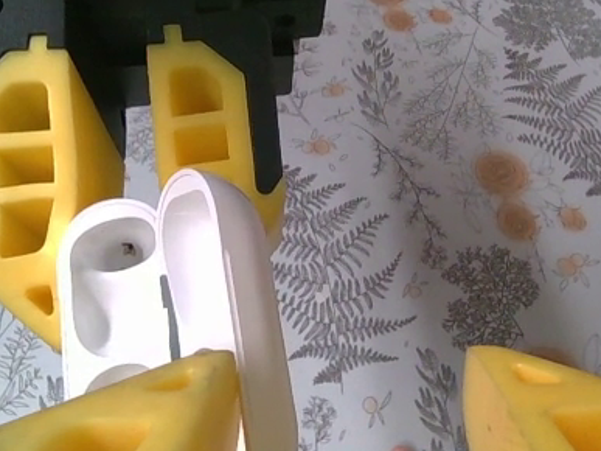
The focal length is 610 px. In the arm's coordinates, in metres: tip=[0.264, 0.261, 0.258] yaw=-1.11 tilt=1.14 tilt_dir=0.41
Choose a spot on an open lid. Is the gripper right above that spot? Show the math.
Open lid: pixel (241, 318)
Where the gripper would land: below the picture
Gap right in the picture ~ -0.017 m
Gap up in the picture ~ 0.008 m
Picture right, in the arm's axes = (cos(yaw), sin(yaw)) = (cos(-1.11), sin(-1.11)) = (0.445, -0.896)
Picture up, in the arm's axes = (-sin(yaw), cos(yaw)) = (0.896, 0.445)
Move = gap right * picture right + gap up * picture up = -0.017 * (0.445, -0.896) + 0.008 * (0.896, 0.445) = (0.000, 0.019) m
Goal = tip + move = (0.264, 0.261) + (0.000, 0.019) = (0.264, 0.280) m
Length of the move = sqrt(0.000**2 + 0.019**2) = 0.019 m
Lined up (within 0.02 m)? 0.019 < 0.02, so yes
